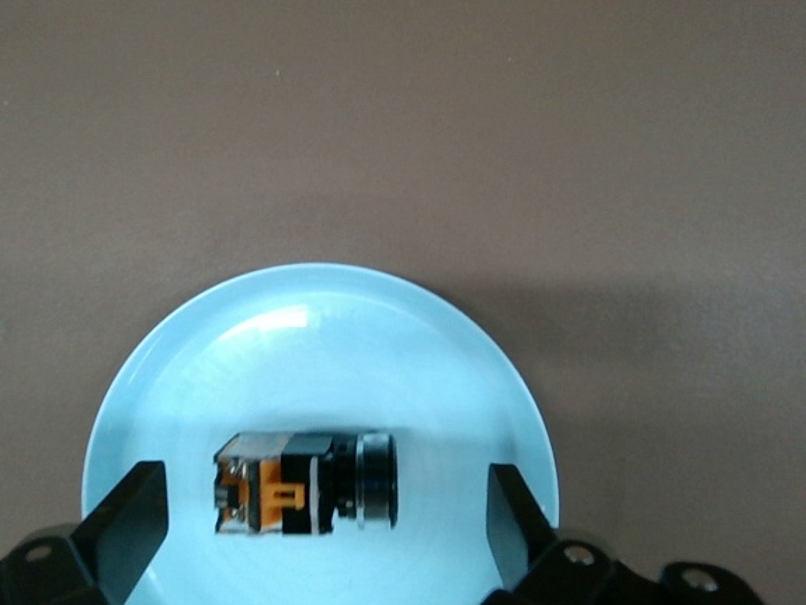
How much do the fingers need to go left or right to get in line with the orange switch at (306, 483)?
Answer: Left 0.009 metres.
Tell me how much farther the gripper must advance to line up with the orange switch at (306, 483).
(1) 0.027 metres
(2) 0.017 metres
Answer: 1
